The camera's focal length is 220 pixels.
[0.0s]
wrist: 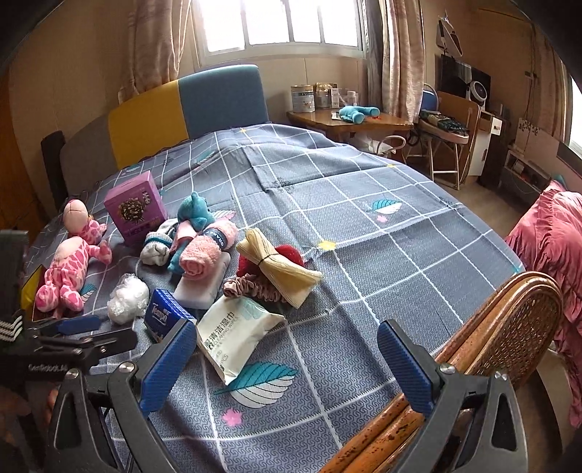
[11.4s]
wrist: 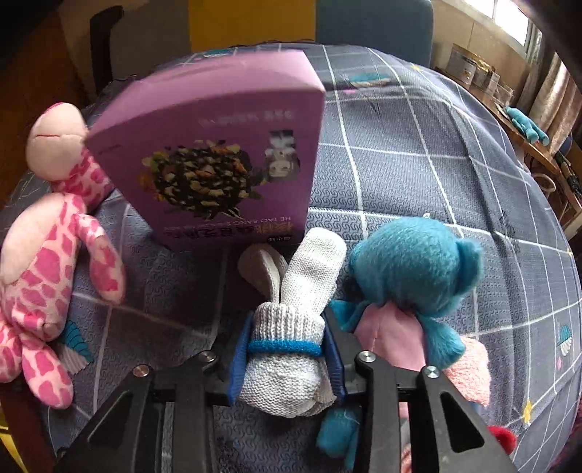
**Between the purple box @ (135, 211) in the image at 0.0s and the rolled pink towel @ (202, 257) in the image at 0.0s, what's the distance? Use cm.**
21.3 cm.

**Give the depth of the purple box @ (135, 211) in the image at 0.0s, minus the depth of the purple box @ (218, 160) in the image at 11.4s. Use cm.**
26.2 cm.

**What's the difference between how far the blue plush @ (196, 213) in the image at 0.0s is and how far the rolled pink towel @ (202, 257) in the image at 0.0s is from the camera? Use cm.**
8.4 cm.

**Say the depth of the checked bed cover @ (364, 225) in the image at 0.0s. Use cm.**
36.0 cm.

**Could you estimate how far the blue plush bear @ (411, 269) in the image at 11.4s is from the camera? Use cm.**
9.5 cm.

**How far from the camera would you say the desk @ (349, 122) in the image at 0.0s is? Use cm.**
80.9 cm.

